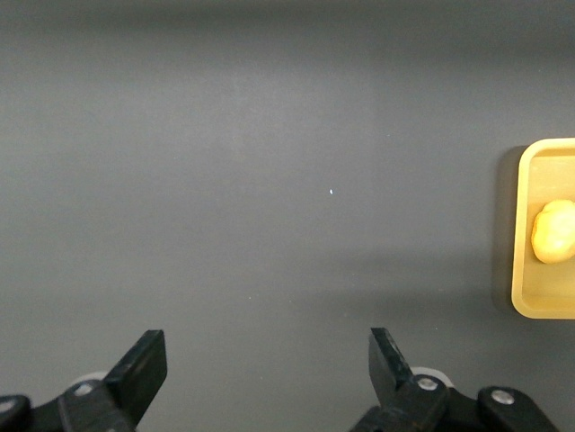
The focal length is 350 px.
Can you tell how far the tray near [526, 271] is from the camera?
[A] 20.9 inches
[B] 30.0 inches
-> A
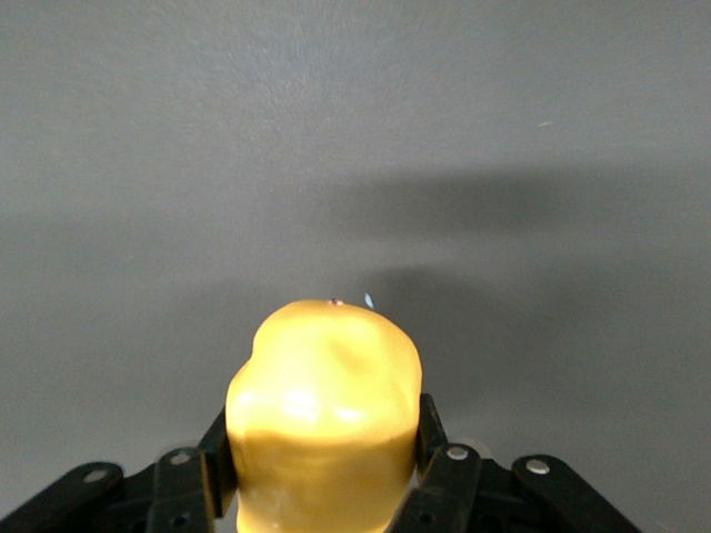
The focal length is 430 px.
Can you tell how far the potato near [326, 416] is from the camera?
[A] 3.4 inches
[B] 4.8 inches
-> B
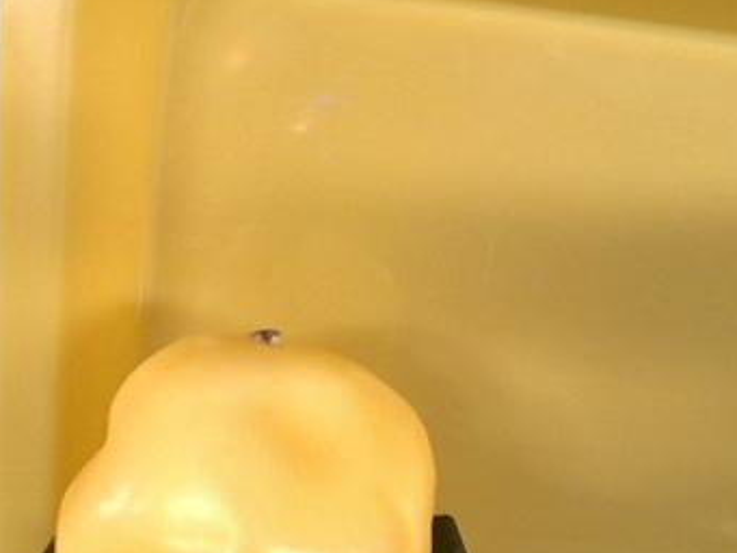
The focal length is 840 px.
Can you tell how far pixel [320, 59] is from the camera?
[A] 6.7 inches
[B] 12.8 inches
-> A
